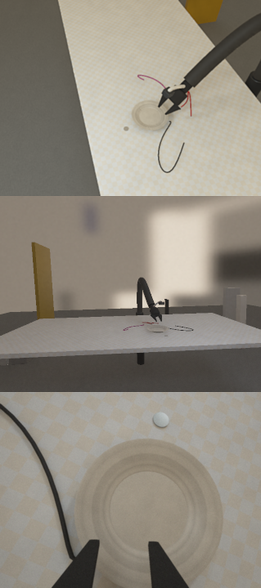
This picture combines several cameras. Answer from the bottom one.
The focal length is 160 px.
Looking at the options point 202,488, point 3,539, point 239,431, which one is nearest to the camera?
point 3,539

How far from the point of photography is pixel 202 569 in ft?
0.562

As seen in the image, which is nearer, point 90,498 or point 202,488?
point 90,498

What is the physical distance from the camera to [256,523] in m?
0.214

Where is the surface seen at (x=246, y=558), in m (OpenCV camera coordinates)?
(0.143, 0.085, 0.201)

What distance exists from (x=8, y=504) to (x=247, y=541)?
28.4 cm

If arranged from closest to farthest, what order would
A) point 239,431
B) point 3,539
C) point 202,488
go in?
point 3,539, point 202,488, point 239,431

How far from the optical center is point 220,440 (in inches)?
9.18

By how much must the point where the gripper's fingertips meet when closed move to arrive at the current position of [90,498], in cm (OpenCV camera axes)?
(-3.8, -3.2, 4.7)

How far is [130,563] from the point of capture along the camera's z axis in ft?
0.553

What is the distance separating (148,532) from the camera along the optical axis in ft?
0.607

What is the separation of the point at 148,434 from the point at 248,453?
151 mm

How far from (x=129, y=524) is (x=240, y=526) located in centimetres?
14.6

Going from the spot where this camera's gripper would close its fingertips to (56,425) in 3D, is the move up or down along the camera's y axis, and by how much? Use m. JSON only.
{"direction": "up", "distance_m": 0.120}

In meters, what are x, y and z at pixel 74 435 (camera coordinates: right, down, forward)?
(-0.069, -0.067, 0.200)

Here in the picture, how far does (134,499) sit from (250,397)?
0.843 feet

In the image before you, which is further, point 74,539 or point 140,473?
point 140,473

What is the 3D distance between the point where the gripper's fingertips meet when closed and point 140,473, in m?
0.096

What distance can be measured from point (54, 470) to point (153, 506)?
123 mm

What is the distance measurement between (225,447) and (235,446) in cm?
1.6

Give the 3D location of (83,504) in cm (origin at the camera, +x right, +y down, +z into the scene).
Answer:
(-4.8, 1.5, 16.8)

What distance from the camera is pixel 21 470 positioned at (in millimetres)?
181

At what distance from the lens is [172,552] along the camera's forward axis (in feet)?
0.594

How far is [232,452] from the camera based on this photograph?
23.2 cm

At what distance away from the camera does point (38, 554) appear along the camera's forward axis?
167mm

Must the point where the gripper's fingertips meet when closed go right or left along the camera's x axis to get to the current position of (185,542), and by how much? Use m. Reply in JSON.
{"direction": "right", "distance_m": 0.068}
